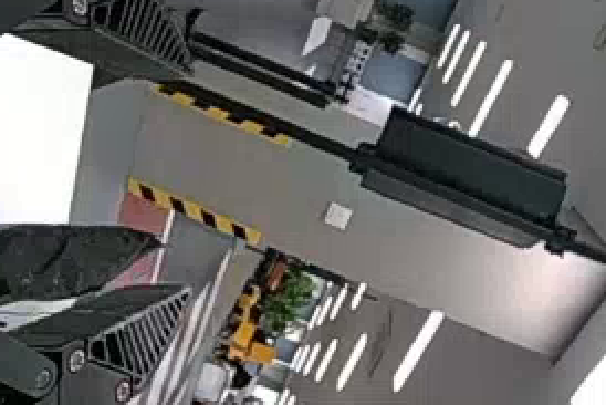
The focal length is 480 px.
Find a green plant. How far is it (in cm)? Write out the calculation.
Position in the image: (279, 306)
Endpoints: (265, 327), (307, 275)
Size in pixels = √((307 - 265)² + (327 - 275)²) = 67 px
True size ≈ 141.7 cm
Distance = focal length × true size / size in pixels = 480 × 141.7 / 67 = 1015.2 cm
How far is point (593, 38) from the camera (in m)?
4.125
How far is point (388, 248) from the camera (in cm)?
261.8
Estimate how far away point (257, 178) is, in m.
2.547
